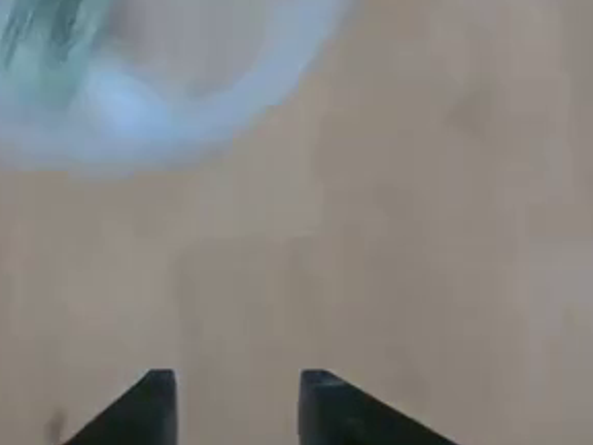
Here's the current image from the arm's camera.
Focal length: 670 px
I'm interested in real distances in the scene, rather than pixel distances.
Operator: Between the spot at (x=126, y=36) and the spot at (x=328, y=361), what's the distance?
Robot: 104 mm.
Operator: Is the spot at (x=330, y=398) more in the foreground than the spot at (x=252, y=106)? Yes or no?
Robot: Yes.
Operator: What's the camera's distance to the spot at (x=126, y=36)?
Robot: 180 mm.
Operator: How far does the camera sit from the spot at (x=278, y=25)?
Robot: 201 mm.
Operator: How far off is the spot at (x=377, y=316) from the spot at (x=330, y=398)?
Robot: 102 mm.
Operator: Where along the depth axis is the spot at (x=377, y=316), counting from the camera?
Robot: 194 mm.
